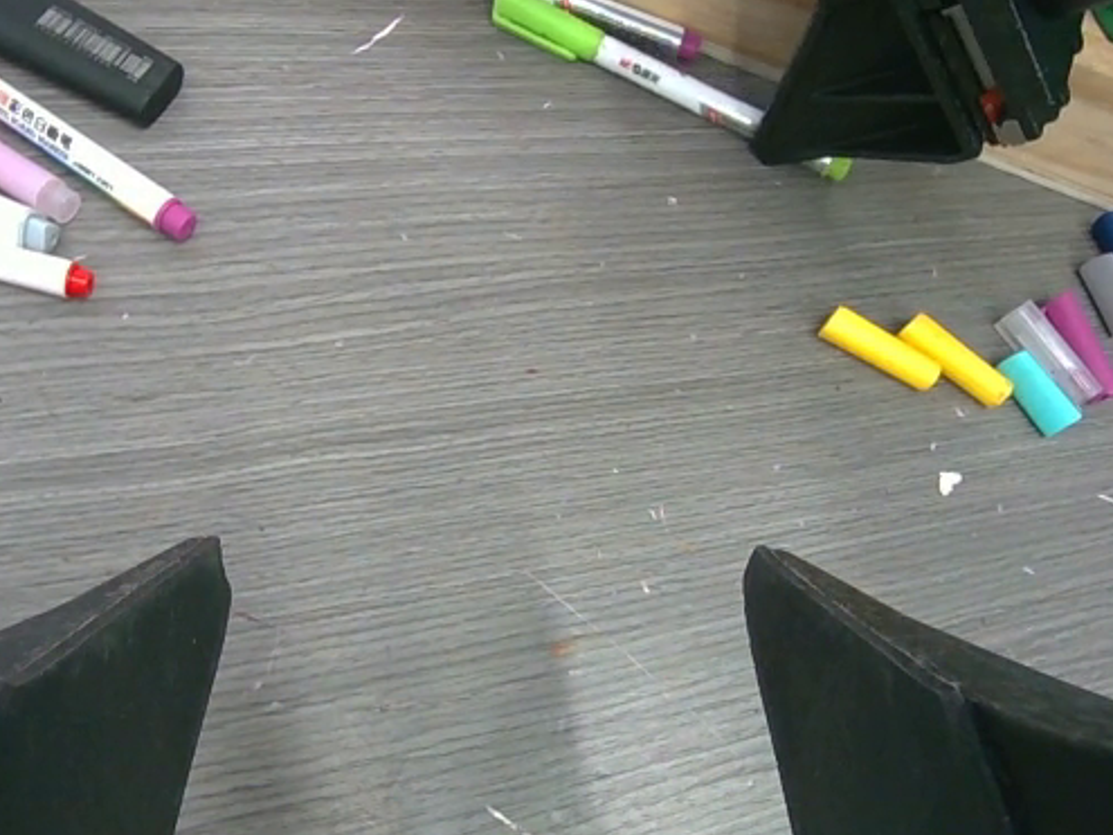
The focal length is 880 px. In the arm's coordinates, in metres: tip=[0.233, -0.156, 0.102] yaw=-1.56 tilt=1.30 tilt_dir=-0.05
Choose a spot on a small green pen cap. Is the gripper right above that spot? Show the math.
Small green pen cap: pixel (525, 14)
Spot straight below the gripper: (403, 659)
Error right in the picture ≈ 0.027 m
Error up in the picture ≈ 0.221 m
Picture right, in the arm's axes = (cos(yaw), sin(yaw)) = (cos(-1.56), sin(-1.56)) = (0.011, -1.000)
Picture up, in the arm's axes = (-sin(yaw), cos(yaw)) = (1.000, 0.011)
Move = error right × picture right + error up × picture up = 0.027 × (0.011, -1.000) + 0.221 × (1.000, 0.011) = (0.221, -0.025) m
Target = tip + move = (0.233, -0.156) + (0.221, -0.025) = (0.454, -0.181) m
Length of the move = √(0.221² + (-0.025)²) = 0.222 m
Lined up (within 0.02 m)? 0.222 ≥ 0.02, so no
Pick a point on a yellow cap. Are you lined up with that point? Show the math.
Yellow cap: pixel (970, 370)
Spot straight below the gripper: (403, 659)
Error right in the picture ≈ 0.183 m
Error up in the picture ≈ 0.103 m
Picture right, in the arm's axes = (cos(yaw), sin(yaw)) = (cos(-1.56), sin(-1.56)) = (0.011, -1.000)
Picture up, in the arm's axes = (-sin(yaw), cos(yaw)) = (1.000, 0.011)
Move = error right × picture right + error up × picture up = 0.183 × (0.011, -1.000) + 0.103 × (1.000, 0.011) = (0.105, -0.182) m
Target = tip + move = (0.233, -0.156) + (0.105, -0.182) = (0.338, -0.338) m
Length of the move = √(0.105² + (-0.182)²) = 0.210 m
Lined up (within 0.02 m)? 0.210 ≥ 0.02, so no
